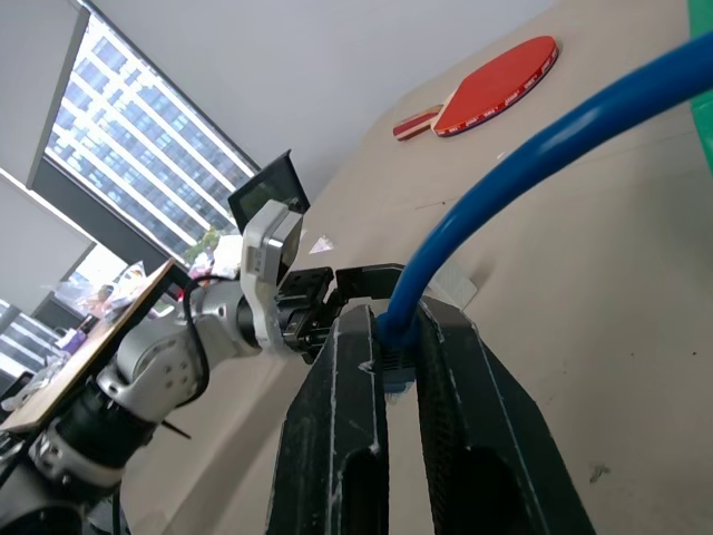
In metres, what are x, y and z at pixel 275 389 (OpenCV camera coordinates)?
(-0.066, 0.108, 0.387)

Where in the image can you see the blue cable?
(534, 144)

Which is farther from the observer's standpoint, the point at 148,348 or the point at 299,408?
the point at 148,348

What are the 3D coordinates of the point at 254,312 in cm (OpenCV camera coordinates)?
(-6.5, 3.1, 29.8)

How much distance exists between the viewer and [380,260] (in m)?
0.425

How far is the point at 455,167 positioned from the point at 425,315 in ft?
1.299

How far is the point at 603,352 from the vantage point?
0.195 meters

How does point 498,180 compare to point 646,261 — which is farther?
point 646,261

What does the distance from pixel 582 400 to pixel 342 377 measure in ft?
0.522

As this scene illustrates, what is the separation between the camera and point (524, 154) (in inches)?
2.42

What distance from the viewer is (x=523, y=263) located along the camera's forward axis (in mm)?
275

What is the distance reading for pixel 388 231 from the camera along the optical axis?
18.08 inches

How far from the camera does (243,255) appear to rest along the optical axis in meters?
0.278

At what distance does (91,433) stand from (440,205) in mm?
333

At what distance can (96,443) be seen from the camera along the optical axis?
29.3cm

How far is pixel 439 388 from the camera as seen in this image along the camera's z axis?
0.221 ft

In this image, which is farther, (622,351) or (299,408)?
(622,351)

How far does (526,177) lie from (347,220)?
20.01 inches
